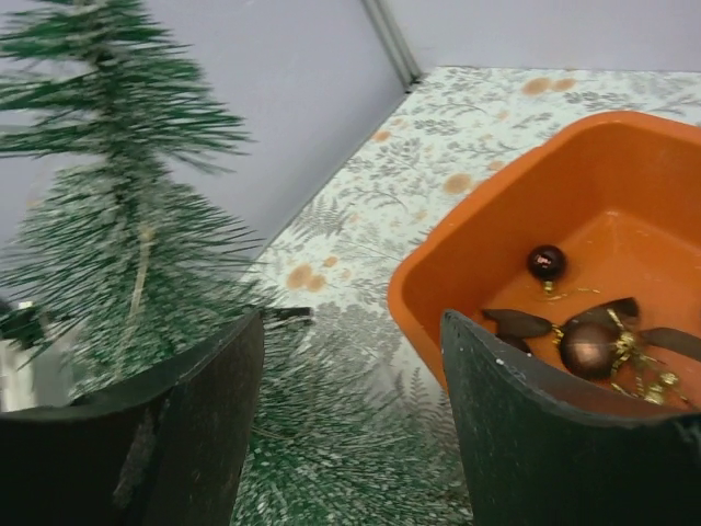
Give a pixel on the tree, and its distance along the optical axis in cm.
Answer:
(121, 219), 14.5 cm

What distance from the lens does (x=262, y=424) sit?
0.627 ft

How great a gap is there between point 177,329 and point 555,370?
0.423 ft

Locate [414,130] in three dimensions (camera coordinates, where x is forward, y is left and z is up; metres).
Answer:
(0.722, -0.101, 0.230)

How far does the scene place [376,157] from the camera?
734 mm

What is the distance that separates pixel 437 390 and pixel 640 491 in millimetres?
396

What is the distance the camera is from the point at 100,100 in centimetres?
13.3

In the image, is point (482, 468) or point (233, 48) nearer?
point (482, 468)

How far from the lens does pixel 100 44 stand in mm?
130

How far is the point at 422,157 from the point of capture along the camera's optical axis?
670 millimetres

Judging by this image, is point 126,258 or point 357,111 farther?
point 357,111

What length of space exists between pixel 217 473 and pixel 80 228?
0.10 metres

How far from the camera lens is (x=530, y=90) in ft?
2.08

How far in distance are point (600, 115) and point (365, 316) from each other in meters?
0.33

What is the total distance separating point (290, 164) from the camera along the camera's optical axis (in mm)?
795

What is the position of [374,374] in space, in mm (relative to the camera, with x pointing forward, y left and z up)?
(481, -21, -119)

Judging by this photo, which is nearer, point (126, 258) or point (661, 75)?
point (126, 258)

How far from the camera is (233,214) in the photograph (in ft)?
2.51
